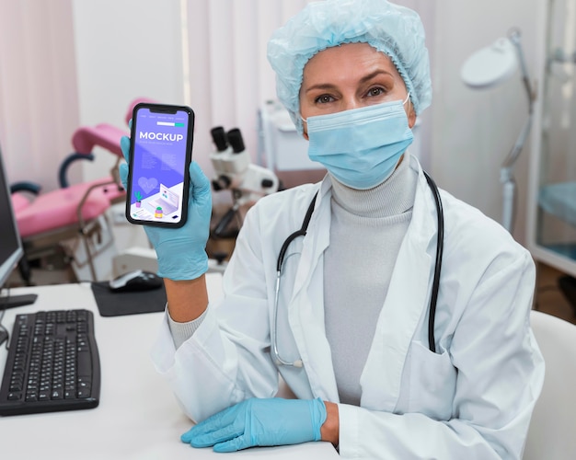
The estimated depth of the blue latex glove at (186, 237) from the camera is 1.36 m.
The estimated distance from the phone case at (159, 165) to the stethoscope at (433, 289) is 0.41 m.
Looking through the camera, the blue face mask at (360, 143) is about 1.46 m away.
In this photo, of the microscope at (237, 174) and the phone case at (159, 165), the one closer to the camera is the phone case.
